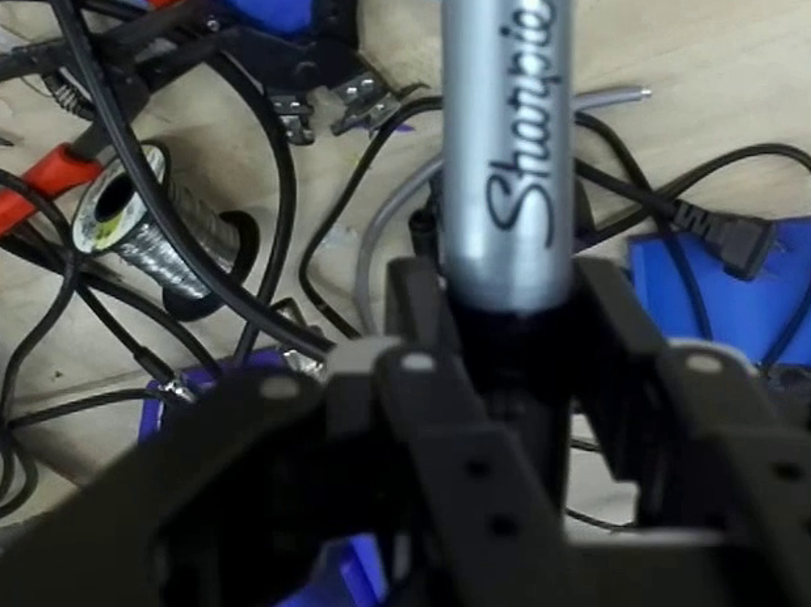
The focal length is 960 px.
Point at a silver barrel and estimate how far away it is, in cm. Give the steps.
Position in the image: (492, 140)
Edge pixels: (444, 31), (571, 31)
Span in the image = 571 - 444 = 127 px
Actual span ~ 1.9 cm
Distance = focal length * actual span / span in the image = 960 * 1.9 / 127 = 14.4 cm
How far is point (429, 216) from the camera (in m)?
0.41
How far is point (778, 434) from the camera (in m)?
0.10
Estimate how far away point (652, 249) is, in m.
0.42
